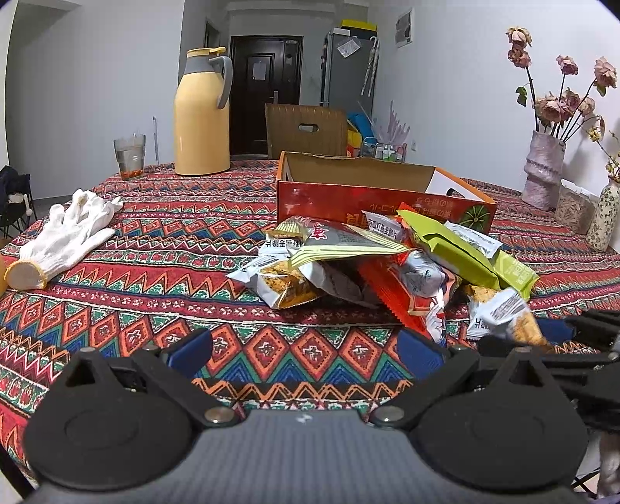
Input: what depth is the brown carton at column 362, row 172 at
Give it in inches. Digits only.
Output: 21.9
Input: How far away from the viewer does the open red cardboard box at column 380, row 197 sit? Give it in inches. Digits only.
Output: 13.8
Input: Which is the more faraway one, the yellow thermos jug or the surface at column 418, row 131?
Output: surface at column 418, row 131
